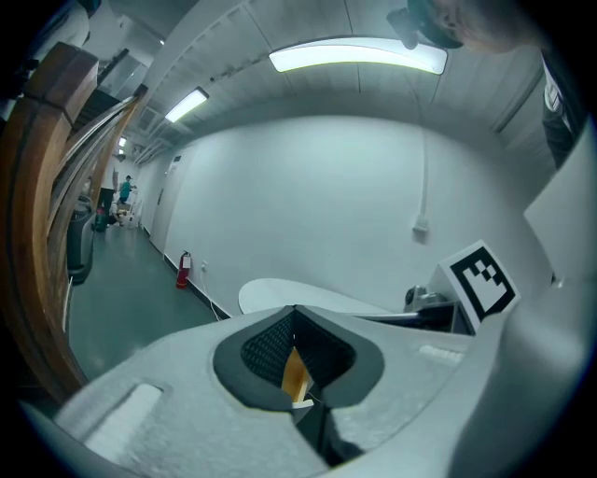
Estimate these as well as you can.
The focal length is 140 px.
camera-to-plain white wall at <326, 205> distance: 1.006 m
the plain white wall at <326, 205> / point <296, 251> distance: 0.410 m
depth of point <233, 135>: 1.567 m
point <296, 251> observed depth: 1.047 m
